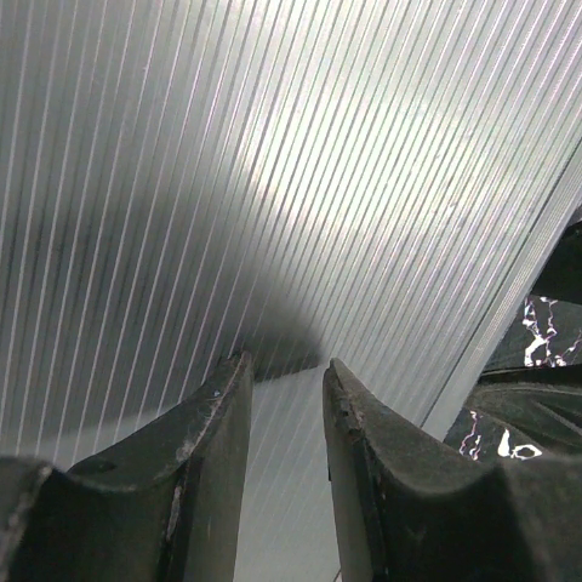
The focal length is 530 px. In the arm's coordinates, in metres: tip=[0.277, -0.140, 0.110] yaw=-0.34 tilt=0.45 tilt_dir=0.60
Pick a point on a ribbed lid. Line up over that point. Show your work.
Ribbed lid: at (90, 181)
Spot straight below the gripper: (282, 357)
Error right in the picture ≈ -0.043 m
Error up in the picture ≈ 0.055 m
Picture right, in the arm's axes = (cos(yaw), sin(yaw)) = (cos(-0.34), sin(-0.34)) = (0.943, -0.333)
Picture up, in the arm's axes = (-sin(yaw), cos(yaw)) = (0.333, 0.943)
Move = error right × picture right + error up × picture up = -0.043 × (0.943, -0.333) + 0.055 × (0.333, 0.943) = (-0.022, 0.066) m
Target = tip + move = (0.277, -0.140) + (-0.022, 0.066) = (0.255, -0.074) m
Length of the move = √((-0.022)² + 0.066²) = 0.070 m
Lined up before the move (within 0.02 m)? 0.070 ≥ 0.02, so no
